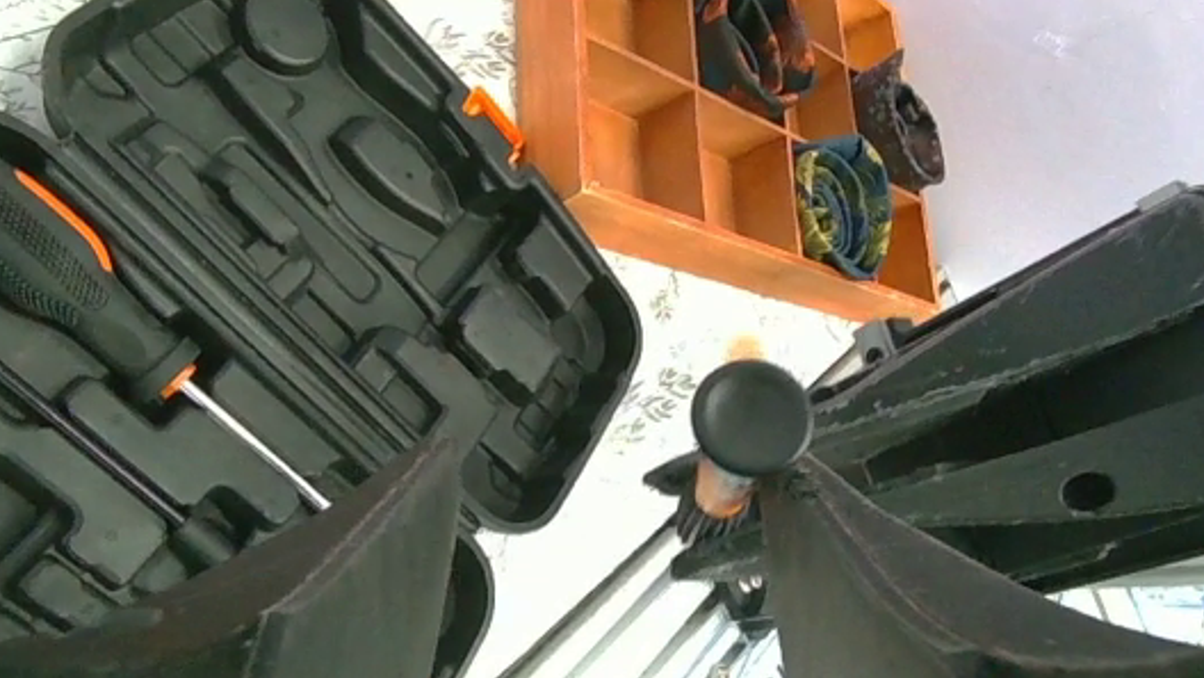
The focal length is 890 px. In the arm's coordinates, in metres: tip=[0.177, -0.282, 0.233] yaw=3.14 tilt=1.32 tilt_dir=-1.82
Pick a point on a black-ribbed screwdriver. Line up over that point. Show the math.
Black-ribbed screwdriver: pixel (1, 220)
Spot straight below the gripper: (184, 555)
Offset right in the picture ≈ -0.072 m
Offset up in the picture ≈ 0.090 m
Picture right, in the arm's axes = (cos(yaw), sin(yaw)) = (cos(3.14), sin(3.14)) = (-1.000, 0.002)
Picture up, in the arm's axes = (-sin(yaw), cos(yaw)) = (-0.002, -1.000)
Move = offset right × picture right + offset up × picture up = -0.072 × (-1.000, 0.002) + 0.090 × (-0.002, -1.000) = (0.072, -0.090) m
Target = tip + move = (0.177, -0.282) + (0.072, -0.090) = (0.249, -0.372) m
Distance to move = √(0.072² + (-0.090)²) = 0.115 m
Lined up before moving (within 0.02 m)? 0.115 ≥ 0.02, so no
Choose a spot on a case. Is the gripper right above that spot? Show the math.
Case: pixel (295, 186)
Spot straight below the gripper: (184, 555)
Offset right in the picture ≈ 0.022 m
Offset up in the picture ≈ 0.148 m
Picture right, in the arm's axes = (cos(yaw), sin(yaw)) = (cos(3.14), sin(3.14)) = (-1.000, 0.002)
Picture up, in the arm's axes = (-sin(yaw), cos(yaw)) = (-0.002, -1.000)
Move = offset right × picture right + offset up × picture up = 0.022 × (-1.000, 0.002) + 0.148 × (-0.002, -1.000) = (-0.022, -0.148) m
Target = tip + move = (0.177, -0.282) + (-0.022, -0.148) = (0.155, -0.430) m
Distance to move = √((-0.022)² + (-0.148)²) = 0.150 m
Lined up (within 0.02 m)? 0.150 ≥ 0.02, so no
